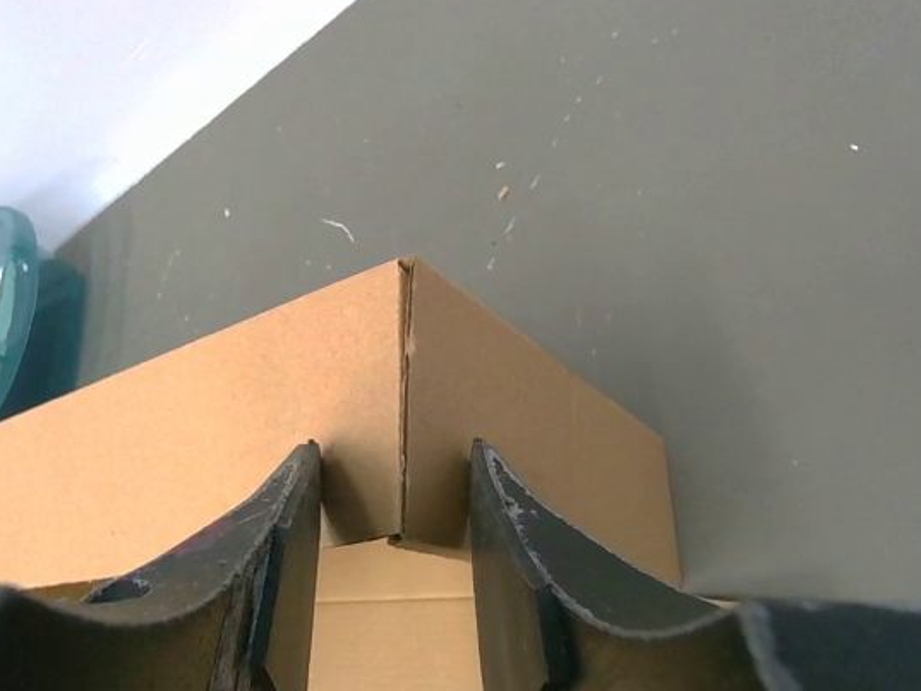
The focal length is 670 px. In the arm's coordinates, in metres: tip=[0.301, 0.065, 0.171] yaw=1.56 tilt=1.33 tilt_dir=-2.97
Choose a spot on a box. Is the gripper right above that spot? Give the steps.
Box: pixel (390, 369)
Where the gripper would land: (401, 458)
Error right in the picture ≈ 0.009 m
Error up in the picture ≈ 0.014 m
Picture right, in the arm's axes = (cos(yaw), sin(yaw)) = (cos(1.56), sin(1.56)) = (0.011, 1.000)
Picture up, in the arm's axes = (-sin(yaw), cos(yaw)) = (-1.000, 0.011)
Move = error right × picture right + error up × picture up = 0.009 × (0.011, 1.000) + 0.014 × (-1.000, 0.011) = (-0.014, 0.009) m
Goal = tip + move = (0.301, 0.065) + (-0.014, 0.009) = (0.287, 0.074) m
Length of the move = √((-0.014)² + 0.009²) = 0.017 m
Lined up (within 0.02 m)? 0.017 < 0.02, so yes
